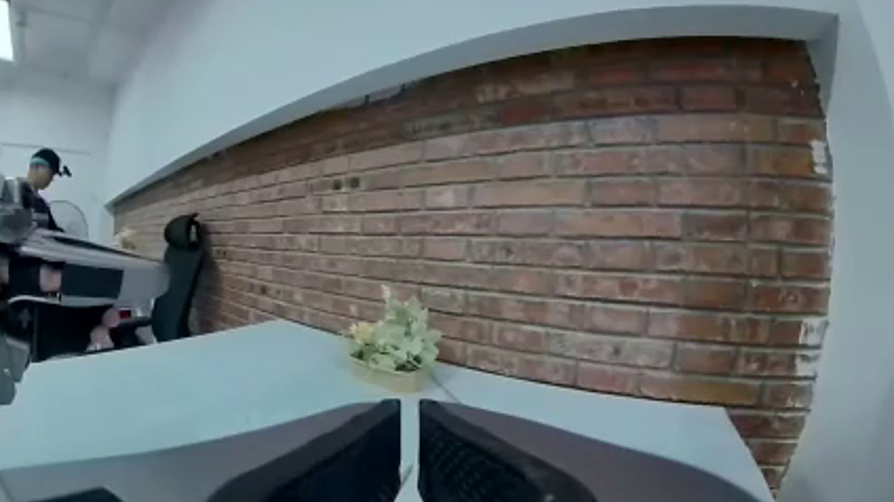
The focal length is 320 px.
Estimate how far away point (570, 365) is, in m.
0.557
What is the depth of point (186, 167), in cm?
158.0
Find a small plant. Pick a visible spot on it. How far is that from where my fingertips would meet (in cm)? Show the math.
Where the fingertips would meet: at (392, 393), depth ≈ 10.7 cm
Small plant: at (399, 342), depth ≈ 59.0 cm
Forward = object depth - fingertip depth = 59.0 - 10.7 = 48.3 cm
Right of the fingertips ≈ -1.6 cm
Down from the fingertips ≈ 13.6 cm
Straight-line distance = sqrt(forward^2 + right^2 + down^2) = sqrt(48.3^2 + (-1.6)^2 + 13.6^2) = 50.2 cm
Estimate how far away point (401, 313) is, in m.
0.637
